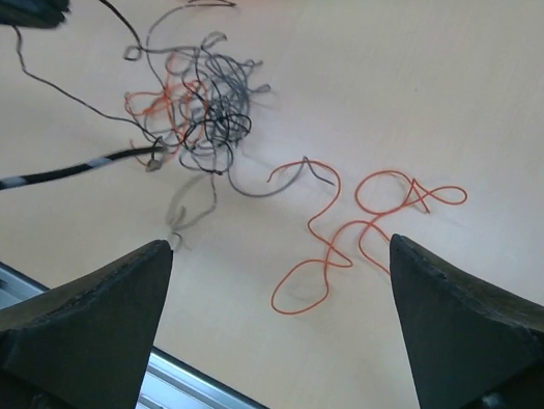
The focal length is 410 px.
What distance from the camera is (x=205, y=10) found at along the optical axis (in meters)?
0.430

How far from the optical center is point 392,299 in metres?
0.374

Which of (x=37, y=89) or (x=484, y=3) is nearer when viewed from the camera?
(x=484, y=3)

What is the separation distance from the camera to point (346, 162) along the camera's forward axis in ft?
1.285

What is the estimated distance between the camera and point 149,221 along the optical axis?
0.417 m

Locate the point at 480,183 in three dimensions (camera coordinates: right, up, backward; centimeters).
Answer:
(19.4, 2.0, -37.0)

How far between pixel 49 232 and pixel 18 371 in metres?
0.409

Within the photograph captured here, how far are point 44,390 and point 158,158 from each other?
363 mm

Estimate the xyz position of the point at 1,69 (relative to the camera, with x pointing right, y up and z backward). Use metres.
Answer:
(-0.300, 0.150, -0.461)

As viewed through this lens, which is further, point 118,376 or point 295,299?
point 295,299

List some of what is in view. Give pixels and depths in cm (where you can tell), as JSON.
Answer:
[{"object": "orange wire", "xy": [371, 223]}, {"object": "black wire", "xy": [109, 6]}, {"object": "metal rail", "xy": [203, 399], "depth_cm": 39.2}, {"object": "tabletop", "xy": [519, 98], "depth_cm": 37.1}]

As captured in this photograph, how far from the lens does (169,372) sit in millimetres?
400

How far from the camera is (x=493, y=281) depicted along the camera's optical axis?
361 mm

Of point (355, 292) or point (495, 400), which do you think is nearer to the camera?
point (495, 400)

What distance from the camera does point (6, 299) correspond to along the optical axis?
43.1cm

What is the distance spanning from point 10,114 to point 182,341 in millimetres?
307

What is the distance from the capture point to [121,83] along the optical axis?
17.20 inches

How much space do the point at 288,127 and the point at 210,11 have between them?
0.152 metres
